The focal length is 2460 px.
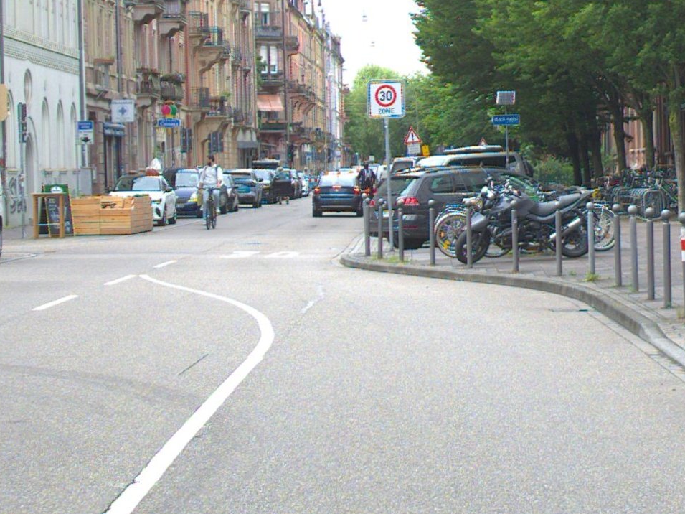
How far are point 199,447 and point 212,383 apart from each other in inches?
158

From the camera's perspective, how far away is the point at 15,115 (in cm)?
6464

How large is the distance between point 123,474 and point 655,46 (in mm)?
40660

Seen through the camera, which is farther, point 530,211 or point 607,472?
point 530,211

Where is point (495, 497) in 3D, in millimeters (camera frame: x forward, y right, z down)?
(11065, 687, 1074)

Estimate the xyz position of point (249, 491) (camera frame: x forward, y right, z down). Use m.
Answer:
(11.34, -0.43, 1.07)

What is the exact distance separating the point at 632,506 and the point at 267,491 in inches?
68.2

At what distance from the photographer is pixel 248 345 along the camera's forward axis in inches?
827

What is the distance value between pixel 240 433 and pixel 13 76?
5158cm

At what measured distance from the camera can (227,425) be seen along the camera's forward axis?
14330mm

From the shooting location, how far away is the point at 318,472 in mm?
12071

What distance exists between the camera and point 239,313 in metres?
25.5

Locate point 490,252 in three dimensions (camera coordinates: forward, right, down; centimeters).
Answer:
(3439, 206, -6)

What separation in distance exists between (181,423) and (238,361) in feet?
15.9

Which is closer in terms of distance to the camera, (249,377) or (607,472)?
(607,472)

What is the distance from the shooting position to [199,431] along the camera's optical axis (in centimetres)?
1387

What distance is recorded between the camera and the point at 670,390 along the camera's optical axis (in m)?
16.4

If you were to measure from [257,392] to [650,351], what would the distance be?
4468 millimetres

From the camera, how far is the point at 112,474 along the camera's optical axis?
1208cm

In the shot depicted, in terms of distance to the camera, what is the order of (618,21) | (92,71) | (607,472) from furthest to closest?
(92,71), (618,21), (607,472)

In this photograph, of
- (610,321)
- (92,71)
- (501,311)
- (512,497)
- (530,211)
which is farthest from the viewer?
(92,71)

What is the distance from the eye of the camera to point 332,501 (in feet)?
35.9

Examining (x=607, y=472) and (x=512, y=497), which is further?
(x=607, y=472)
